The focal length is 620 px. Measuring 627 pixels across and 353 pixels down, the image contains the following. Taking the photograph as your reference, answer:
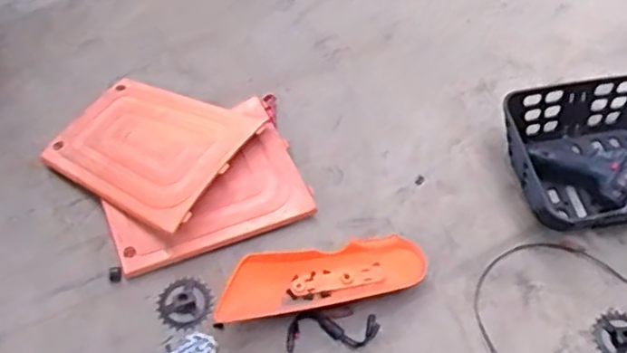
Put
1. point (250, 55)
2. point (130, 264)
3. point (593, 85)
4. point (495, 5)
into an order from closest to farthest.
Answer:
point (130, 264) < point (593, 85) < point (250, 55) < point (495, 5)

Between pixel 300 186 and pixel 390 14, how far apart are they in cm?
52.0

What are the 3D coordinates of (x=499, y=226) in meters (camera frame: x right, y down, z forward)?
(0.326, 0.088, 1.078)

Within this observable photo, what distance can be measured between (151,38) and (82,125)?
0.248m

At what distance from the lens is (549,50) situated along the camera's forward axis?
51.85 inches

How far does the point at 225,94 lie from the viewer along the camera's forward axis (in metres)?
1.229

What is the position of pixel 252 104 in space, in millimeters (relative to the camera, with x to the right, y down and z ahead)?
(-116, -137, 1170)

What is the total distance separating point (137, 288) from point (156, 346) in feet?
0.347

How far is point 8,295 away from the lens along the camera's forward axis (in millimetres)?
1005

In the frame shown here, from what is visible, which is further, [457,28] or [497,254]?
[457,28]

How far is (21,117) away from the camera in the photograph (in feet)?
3.996

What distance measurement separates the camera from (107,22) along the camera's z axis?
4.316 feet

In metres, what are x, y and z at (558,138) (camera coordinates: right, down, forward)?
(0.461, -0.072, 1.158)

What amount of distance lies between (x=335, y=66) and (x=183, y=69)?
1.022 feet

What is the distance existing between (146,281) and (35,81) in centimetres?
51.3

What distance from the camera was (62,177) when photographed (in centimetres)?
111.7

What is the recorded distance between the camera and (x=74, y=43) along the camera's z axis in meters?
1.286

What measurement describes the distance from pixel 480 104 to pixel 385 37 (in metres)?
0.263

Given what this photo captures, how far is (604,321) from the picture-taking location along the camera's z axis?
0.980 m

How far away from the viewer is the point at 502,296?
1013 millimetres

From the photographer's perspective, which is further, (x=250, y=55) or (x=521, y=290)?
(x=250, y=55)

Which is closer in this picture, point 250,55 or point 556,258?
point 556,258

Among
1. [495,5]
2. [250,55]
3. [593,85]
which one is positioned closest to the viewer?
[593,85]
